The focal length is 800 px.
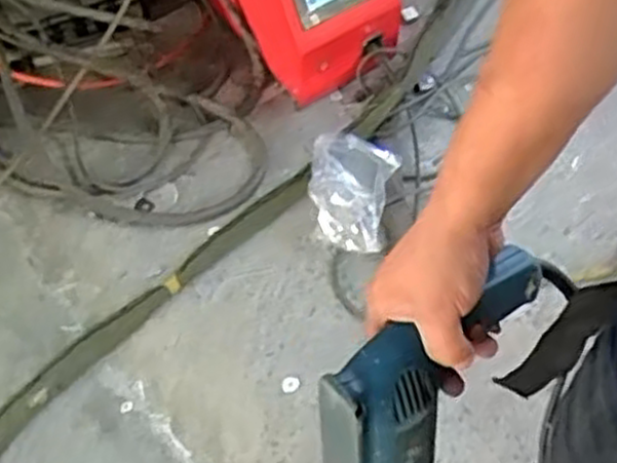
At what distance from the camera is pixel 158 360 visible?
1450 millimetres

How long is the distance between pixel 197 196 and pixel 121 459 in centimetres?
50.8

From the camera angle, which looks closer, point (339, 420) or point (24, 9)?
point (339, 420)

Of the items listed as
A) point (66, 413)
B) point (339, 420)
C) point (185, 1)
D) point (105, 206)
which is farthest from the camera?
point (185, 1)

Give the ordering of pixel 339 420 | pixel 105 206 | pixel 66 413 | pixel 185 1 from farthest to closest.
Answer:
pixel 185 1, pixel 105 206, pixel 66 413, pixel 339 420

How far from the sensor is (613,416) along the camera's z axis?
495 millimetres

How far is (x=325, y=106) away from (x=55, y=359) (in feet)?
2.45

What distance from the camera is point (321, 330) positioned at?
1.44m

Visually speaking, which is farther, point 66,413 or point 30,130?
point 30,130

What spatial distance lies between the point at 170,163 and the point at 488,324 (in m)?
1.20

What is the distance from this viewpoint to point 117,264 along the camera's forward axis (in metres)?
1.54

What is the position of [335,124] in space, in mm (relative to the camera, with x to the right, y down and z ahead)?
(57, -226, 1664)

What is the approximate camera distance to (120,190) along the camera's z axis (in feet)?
5.27

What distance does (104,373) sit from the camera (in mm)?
1443

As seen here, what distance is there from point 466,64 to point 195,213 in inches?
27.84

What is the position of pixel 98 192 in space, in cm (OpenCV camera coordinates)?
(-41.1, -7.9, 159.9)

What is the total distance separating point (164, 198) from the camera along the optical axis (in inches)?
62.94

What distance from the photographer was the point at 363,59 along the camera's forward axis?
1710 millimetres

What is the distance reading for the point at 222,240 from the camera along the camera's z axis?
1.54 metres

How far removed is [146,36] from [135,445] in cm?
87.9

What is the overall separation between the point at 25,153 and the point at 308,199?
1.935 feet

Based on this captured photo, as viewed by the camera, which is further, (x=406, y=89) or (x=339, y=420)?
(x=406, y=89)

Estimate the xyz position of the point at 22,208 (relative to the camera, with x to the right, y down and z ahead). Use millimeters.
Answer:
(-559, -48, 1612)
